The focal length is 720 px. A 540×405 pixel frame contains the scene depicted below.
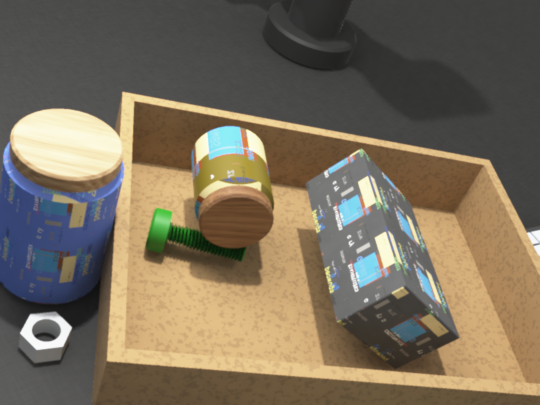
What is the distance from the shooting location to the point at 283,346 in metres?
0.609

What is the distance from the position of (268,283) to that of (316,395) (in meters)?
0.156

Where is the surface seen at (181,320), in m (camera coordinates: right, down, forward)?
(-0.073, 0.098, 0.596)

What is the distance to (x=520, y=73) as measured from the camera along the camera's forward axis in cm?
117.5

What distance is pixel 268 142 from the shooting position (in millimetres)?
727

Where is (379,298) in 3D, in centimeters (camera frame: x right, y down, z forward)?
(8.5, 7.4, 55.8)

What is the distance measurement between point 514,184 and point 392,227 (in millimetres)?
373

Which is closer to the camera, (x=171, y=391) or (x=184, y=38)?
(x=171, y=391)

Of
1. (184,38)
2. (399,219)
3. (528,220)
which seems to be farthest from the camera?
(184,38)

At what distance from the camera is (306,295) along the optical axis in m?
0.660

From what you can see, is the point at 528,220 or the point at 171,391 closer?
the point at 171,391

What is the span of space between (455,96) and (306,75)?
0.238 meters

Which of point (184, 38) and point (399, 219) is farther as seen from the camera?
point (184, 38)

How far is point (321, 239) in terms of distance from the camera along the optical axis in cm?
63.3

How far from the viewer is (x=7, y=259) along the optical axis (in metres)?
0.544

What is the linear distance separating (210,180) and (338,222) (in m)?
0.119

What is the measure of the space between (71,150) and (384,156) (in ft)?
1.185

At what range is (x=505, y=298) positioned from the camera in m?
0.712

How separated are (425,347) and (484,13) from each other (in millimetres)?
893

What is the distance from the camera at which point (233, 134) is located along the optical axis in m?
0.645

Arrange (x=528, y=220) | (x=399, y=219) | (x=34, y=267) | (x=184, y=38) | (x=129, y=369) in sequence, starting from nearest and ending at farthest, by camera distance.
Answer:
1. (x=129, y=369)
2. (x=34, y=267)
3. (x=399, y=219)
4. (x=528, y=220)
5. (x=184, y=38)

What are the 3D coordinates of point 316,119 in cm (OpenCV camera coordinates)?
(5.8, -10.2, 88.8)

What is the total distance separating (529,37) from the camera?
130.2 cm
